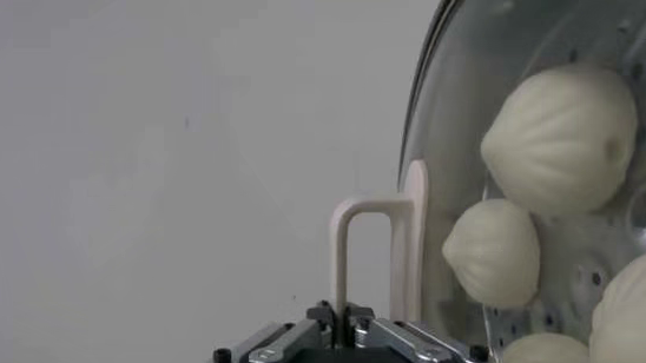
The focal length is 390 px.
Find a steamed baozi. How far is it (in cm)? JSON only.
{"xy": [559, 121], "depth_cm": 16.7}
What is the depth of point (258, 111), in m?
0.49
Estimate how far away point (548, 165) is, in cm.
17.2
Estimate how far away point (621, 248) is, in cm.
18.1
